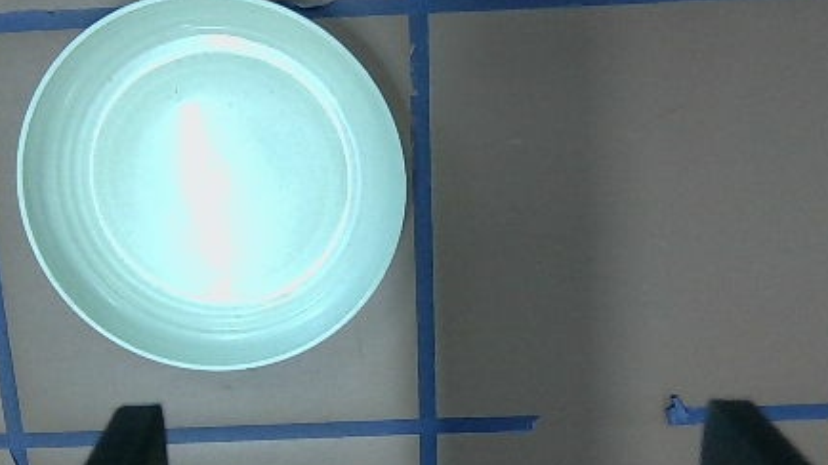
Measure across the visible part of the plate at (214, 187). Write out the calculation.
True span ≈ 19.7 cm
Edge pixels: (18, 180), (405, 180)
Span in the image = 405 − 18 = 387 px
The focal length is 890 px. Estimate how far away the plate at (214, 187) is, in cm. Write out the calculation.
Depth = focal length × true span / span in the image = 890 × 19.7 / 387 = 45.3 cm
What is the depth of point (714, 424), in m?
0.139
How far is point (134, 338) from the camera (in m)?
0.479
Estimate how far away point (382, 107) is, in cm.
44.4
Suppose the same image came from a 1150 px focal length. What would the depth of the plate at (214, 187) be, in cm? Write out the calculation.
Depth = focal length × true span / span in the image = 1150 × 19.7 / 387 = 58.5 cm
